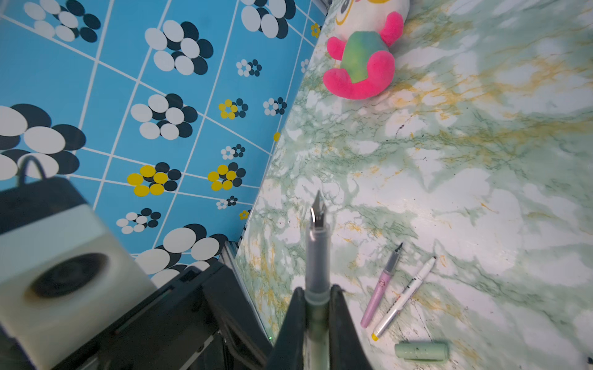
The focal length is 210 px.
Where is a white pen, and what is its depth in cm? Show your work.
Pixel: (414, 283)
Endpoints: (373, 339), (435, 256)
Apparent size = √((435 − 373)² + (339 − 256)²) = 104 px
Actual size ≈ 13.0 cm
Depth = focal length × actual size ÷ apparent size = 210 × 13.0 ÷ 104 = 26.2 cm
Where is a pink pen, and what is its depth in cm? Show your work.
Pixel: (390, 269)
Endpoints: (362, 326), (402, 242)
Apparent size = √((402 − 362)² + (326 − 242)²) = 93 px
Actual size ≈ 12.3 cm
Depth = focal length × actual size ÷ apparent size = 210 × 12.3 ÷ 93 = 27.8 cm
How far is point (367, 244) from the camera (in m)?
0.312
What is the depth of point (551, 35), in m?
0.213
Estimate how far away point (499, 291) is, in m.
0.201
